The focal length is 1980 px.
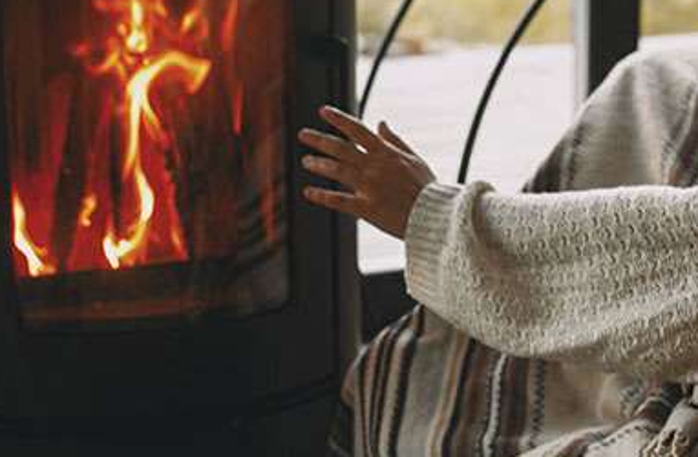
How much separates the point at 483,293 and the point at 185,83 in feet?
1.31

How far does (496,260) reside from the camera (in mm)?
1875

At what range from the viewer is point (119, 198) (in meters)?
2.07

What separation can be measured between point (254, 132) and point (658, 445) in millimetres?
574

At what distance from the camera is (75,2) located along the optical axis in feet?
6.53

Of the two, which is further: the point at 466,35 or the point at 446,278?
the point at 466,35

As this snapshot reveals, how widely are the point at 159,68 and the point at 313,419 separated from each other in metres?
0.45

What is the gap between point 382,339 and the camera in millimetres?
2131

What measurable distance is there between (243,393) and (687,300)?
23.2 inches

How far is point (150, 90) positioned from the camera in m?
2.03

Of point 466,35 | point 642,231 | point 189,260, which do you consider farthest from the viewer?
point 466,35

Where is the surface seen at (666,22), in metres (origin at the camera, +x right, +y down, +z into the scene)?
(0.52, -0.34, 3.24)

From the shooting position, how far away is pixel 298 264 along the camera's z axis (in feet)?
7.07

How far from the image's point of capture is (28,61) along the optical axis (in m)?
2.00

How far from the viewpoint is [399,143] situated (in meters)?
1.99

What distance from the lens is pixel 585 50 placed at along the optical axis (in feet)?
10.4

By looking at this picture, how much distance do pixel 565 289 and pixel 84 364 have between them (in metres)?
0.54

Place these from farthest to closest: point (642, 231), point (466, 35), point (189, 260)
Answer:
1. point (466, 35)
2. point (189, 260)
3. point (642, 231)

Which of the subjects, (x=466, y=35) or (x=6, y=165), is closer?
(x=6, y=165)

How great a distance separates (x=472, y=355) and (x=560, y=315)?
0.27 meters

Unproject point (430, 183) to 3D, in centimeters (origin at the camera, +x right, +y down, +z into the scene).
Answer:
(8, -4, 193)

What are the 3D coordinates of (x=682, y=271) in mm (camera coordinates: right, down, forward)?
(299, 39, 1763)
